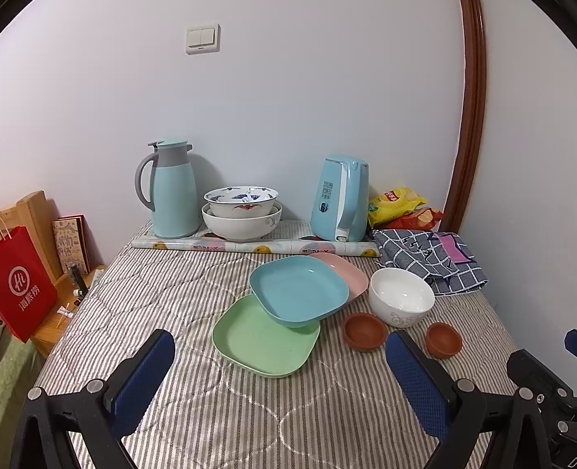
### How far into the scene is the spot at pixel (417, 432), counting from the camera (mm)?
219

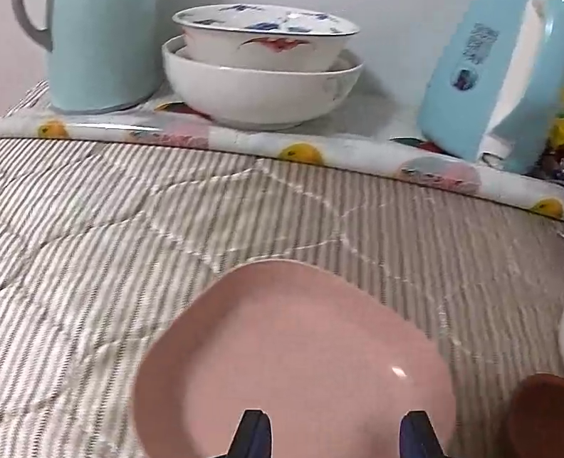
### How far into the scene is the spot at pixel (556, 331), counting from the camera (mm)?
282

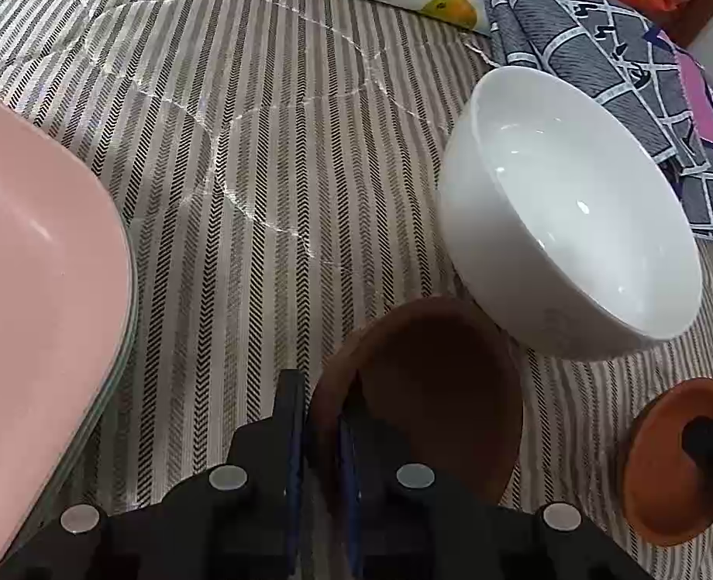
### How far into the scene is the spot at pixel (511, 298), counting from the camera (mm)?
142

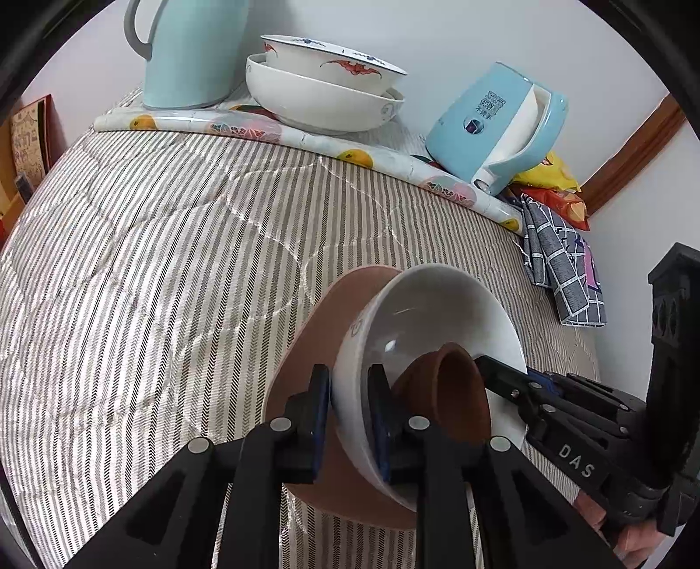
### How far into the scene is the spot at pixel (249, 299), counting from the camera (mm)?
169

